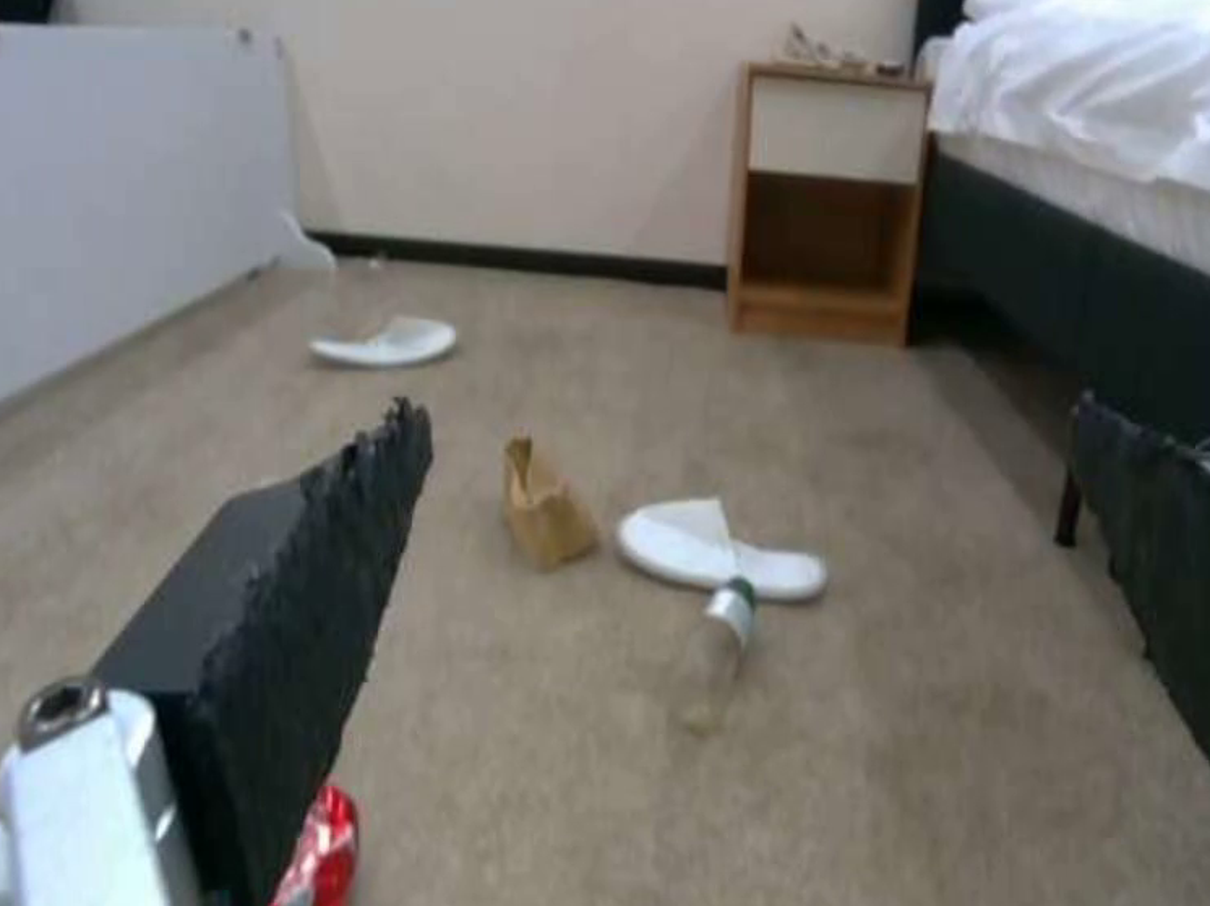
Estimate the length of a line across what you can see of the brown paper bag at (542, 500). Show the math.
Physical span ≈ 8.4 cm
Opposite edges: (509, 525), (567, 483)
Apparent span = √((567 - 509)² + (525 - 483)²) = 72 px
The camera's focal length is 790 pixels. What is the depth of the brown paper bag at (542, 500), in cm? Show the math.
Depth = focal length × physical span / apparent span = 790 × 8.4 / 72 = 92.2 cm
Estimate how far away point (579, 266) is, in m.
2.061
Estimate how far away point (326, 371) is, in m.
1.424
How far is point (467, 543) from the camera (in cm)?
100.1
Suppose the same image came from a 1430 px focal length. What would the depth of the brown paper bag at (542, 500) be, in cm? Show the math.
Depth = focal length × physical span / apparent span = 1430 × 8.4 / 72 = 166.8 cm
